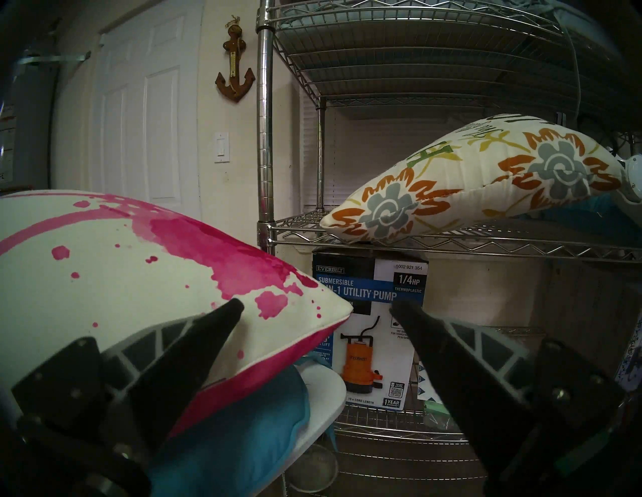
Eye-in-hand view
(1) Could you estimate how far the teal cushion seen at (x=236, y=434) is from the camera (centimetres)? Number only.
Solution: 16.1
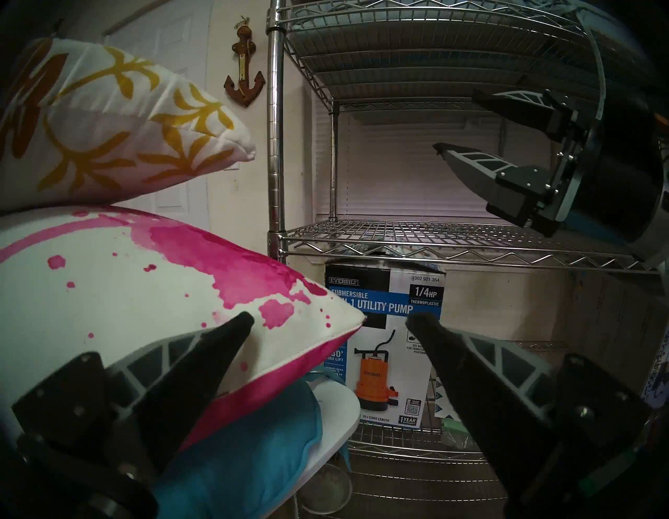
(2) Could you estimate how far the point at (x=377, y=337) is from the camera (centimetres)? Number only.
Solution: 44.6
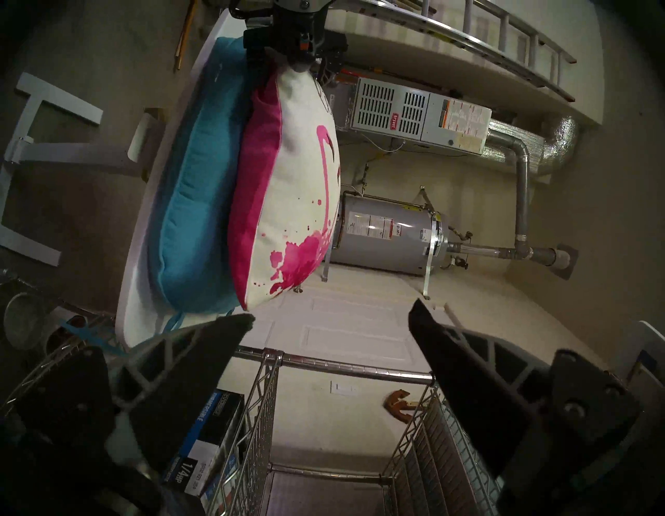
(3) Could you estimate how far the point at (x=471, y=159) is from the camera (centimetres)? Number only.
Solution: 217.0
